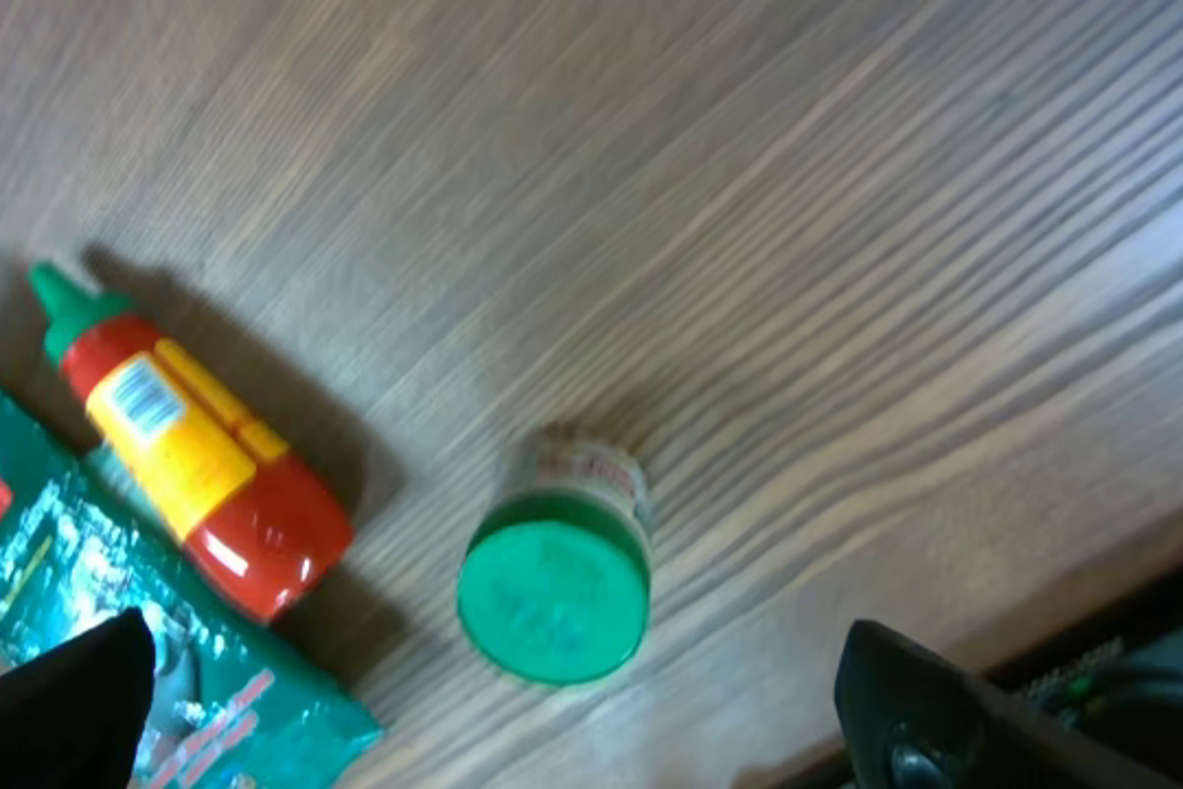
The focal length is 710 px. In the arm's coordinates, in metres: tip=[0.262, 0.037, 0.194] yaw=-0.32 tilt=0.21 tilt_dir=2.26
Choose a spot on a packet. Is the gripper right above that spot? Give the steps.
Packet: pixel (27, 544)
Spot straight below the gripper: (590, 322)
Offset right in the image ≈ -0.253 m
Offset up in the image ≈ -0.108 m
Image right, in the arm's axes = (cos(yaw), sin(yaw)) = (cos(-0.32), sin(-0.32)) = (0.949, -0.315)
Image up, in the arm's axes = (-sin(yaw), cos(yaw)) = (0.315, 0.949)
Move = offset right * image right + offset up * image up = -0.253 * (0.949, -0.315) + (-0.108) * (0.315, 0.949) = (-0.274, -0.023) m
New position = tip + move = (0.262, 0.037) + (-0.274, -0.023) = (-0.012, 0.014) m
Distance to move = sqrt((-0.274)^2 + (-0.023)^2) = 0.275 m
Lined up (within 0.02 m)? 0.275 >= 0.02, so no
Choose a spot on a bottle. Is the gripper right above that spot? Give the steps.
Bottle: pixel (250, 513)
Spot straight below the gripper: (590, 322)
Offset right in the image ≈ -0.129 m
Offset up in the image ≈ -0.073 m
Image right, in the arm's axes = (cos(yaw), sin(yaw)) = (cos(-0.32), sin(-0.32)) = (0.949, -0.315)
Image up, in the arm's axes = (-sin(yaw), cos(yaw)) = (0.315, 0.949)
Move = offset right * image right + offset up * image up = -0.129 * (0.949, -0.315) + (-0.073) * (0.315, 0.949) = (-0.145, -0.029) m
New position = tip + move = (0.262, 0.037) + (-0.145, -0.029) = (0.117, 0.008) m
Distance to move = sqrt((-0.145)^2 + (-0.029)^2) = 0.148 m
Lined up (within 0.02 m)? 0.148 >= 0.02, so no
